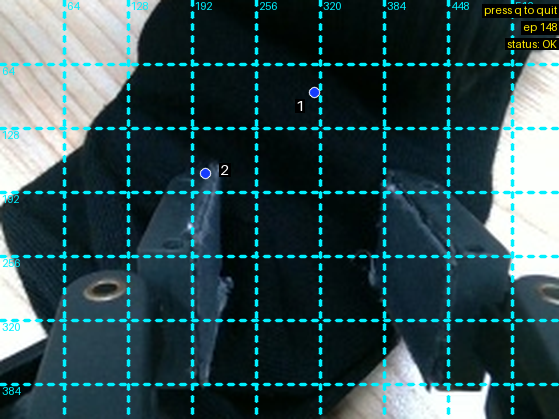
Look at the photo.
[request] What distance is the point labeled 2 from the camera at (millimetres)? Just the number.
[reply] 92
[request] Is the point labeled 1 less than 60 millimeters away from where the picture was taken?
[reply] No.
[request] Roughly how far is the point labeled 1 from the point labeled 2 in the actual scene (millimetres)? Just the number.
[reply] 30
